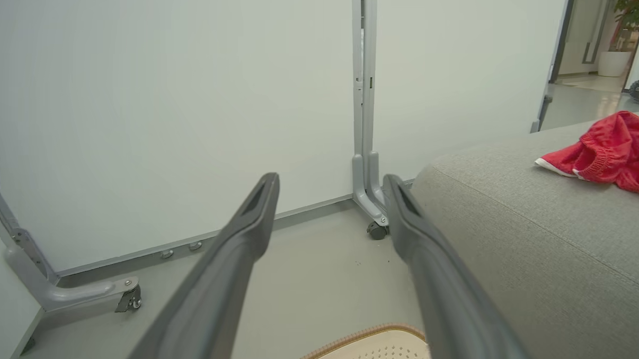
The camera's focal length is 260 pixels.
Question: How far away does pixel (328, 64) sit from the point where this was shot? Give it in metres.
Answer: 0.748 m

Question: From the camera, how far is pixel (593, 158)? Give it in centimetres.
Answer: 40.6 cm

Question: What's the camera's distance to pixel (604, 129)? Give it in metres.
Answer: 0.405 m

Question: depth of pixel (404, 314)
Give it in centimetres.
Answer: 62.0 cm

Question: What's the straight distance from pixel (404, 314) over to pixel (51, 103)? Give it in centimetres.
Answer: 93.4 cm

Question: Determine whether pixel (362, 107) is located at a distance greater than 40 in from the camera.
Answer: no

